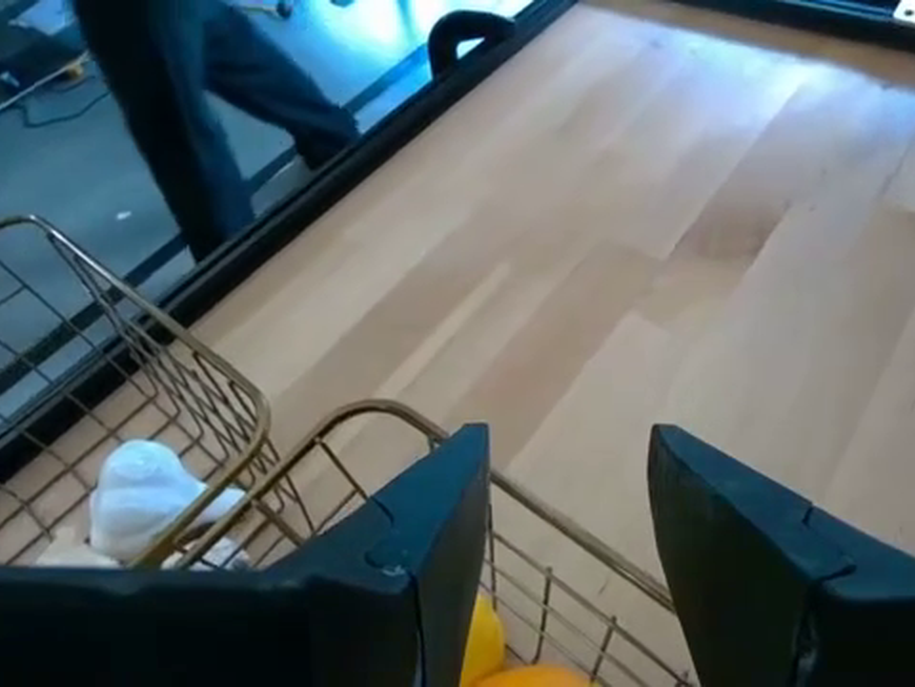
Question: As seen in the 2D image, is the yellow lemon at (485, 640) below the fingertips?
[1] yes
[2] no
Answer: 1

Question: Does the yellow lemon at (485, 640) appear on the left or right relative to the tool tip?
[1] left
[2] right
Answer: 1

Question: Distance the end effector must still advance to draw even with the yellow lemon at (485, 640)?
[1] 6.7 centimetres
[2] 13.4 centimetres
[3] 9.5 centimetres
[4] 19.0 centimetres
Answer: 3

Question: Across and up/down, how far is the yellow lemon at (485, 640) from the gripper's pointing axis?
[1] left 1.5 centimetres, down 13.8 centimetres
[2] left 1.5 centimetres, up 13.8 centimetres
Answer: 1

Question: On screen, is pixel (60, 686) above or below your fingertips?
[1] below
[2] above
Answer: 1

